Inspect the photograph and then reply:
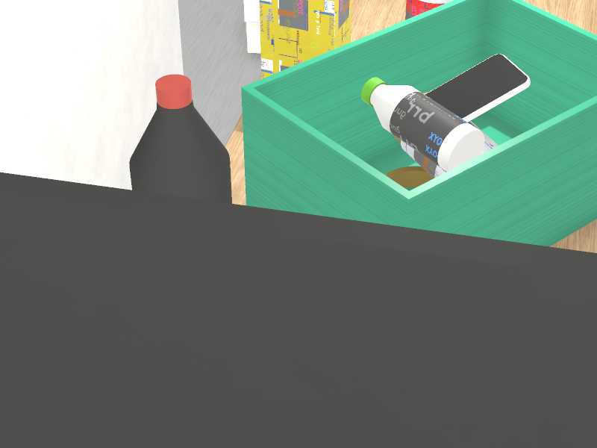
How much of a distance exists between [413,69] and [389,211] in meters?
0.34

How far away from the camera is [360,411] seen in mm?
701

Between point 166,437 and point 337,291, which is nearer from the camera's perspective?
point 337,291

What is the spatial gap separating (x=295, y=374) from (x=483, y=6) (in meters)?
0.85

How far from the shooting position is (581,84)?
1366 mm

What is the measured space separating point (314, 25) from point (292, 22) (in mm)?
29

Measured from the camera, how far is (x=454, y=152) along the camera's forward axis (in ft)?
3.91

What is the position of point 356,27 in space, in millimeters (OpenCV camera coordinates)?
(84, -287, 1707)

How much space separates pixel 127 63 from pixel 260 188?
889 millimetres

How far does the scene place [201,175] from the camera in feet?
3.27

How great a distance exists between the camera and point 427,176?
54.01 inches

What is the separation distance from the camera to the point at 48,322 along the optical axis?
0.72 meters

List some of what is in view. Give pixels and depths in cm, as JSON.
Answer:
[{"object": "bottle", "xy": [424, 124], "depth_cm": 121.1}]

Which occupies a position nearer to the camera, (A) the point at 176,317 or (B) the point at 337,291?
(B) the point at 337,291

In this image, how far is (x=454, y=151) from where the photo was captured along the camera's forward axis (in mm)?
1189

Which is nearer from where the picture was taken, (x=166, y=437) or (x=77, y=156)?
(x=166, y=437)

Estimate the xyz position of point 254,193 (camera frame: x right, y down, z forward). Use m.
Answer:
(-0.050, -0.035, 1.315)

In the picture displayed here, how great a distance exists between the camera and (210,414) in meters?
0.73
